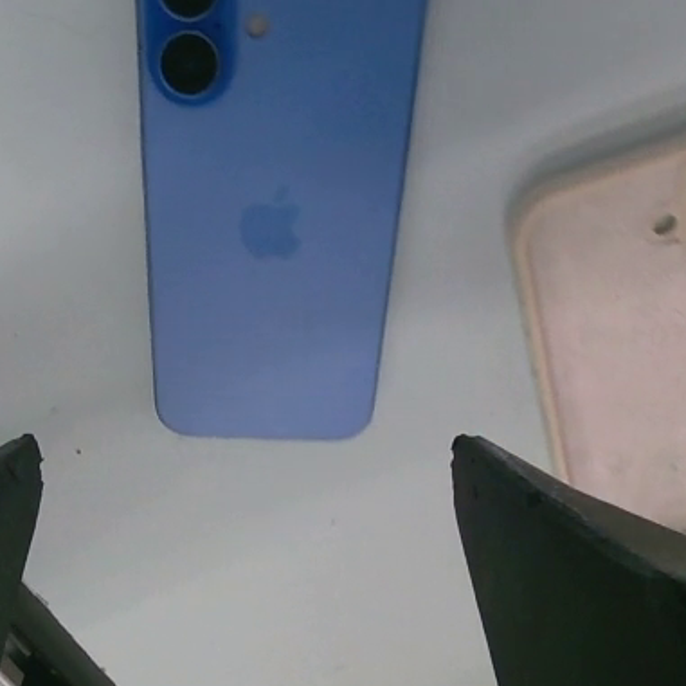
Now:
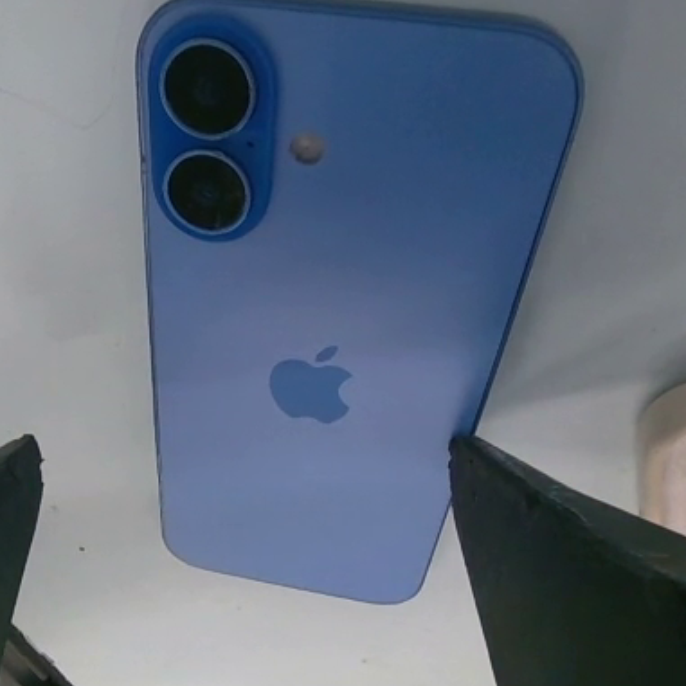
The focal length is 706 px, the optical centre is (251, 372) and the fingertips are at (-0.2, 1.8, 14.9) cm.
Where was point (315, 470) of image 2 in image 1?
[279, 306]
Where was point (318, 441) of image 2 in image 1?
[279, 276]
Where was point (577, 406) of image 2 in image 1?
[462, 219]
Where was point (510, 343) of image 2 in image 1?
[408, 177]
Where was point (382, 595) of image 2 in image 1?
[341, 427]
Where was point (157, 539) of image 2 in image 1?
[150, 417]
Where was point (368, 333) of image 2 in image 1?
[309, 172]
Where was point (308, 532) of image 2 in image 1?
[277, 370]
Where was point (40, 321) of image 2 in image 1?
[49, 212]
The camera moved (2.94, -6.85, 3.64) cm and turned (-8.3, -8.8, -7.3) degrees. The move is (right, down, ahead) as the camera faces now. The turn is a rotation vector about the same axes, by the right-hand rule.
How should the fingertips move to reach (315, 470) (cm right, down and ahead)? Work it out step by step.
Match in image 1: (279, 306)
Lens distortion: small
Corrected for the turn = (279, 306) rotated by (8.3, 8.8, 7.3) degrees = (406, 210)
Disparity in y = 210 − 470 = -260 px
Pixels from centre = 210 − 372 = -162 px
Depth = (focal length × move down − pixels from centre × move ahead) ÷ disparity = (706 × (-6.85) − (-162) × 3.64) ÷ (-260) = (-4836.1 − (-589.68)) ÷ (-260) = -4246.42 ÷ (-260) = 16.3 cm
Right of the camera = (x − centre x) × depth ÷ focal length = (315 − 251) × 16.3 ÷ 706 = 1.5 cm
Down from the camera = (y − centre y) × depth ÷ focal length = (470 − 372) × 16.3 ÷ 706 = 2.3 cm
From the fingertips = (right, down, depth) − fingertips = (1.5, 2.3, 16.3) − (-0.2, 1.8, 14.9) = (1.7, 0.5, 1.4) cm
Is that point where the fingertips would close? maybe
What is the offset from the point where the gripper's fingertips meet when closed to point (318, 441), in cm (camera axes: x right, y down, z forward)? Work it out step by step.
Match in image 1: (279, 276)
Lens distortion: small
Corrected for the turn = (279, 276) rotated by (8.3, 8.8, 7.3) degrees = (411, 178)
Disparity in y = 178 − 441 = -263 px
Pixels from centre = 178 − 372 = -194 px
Depth = (focal length × move down − pixels from centre × move ahead) ÷ disparity = (706 × (-6.85) − (-194) × 3.64) ÷ (-263) = (-4836.1 − (-706.16)) ÷ (-263) = -4129.94 ÷ (-263) = 15.7 cm
Right of the camera = (x − centre x) × depth ÷ focal length = (318 − 251) × 15.7 ÷ 706 = 1.5 cm
Down from the camera = (y − centre y) × depth ÷ focal length = (441 − 372) × 15.7 ÷ 706 = 1.5 cm
From the fingertips = (right, down, depth) − fingertips = (1.5, 1.5, 15.7) − (-0.2, 1.8, 14.9) = (1.7, -0.3, 0.8) cm
Is that point where the fingertips would close? maybe
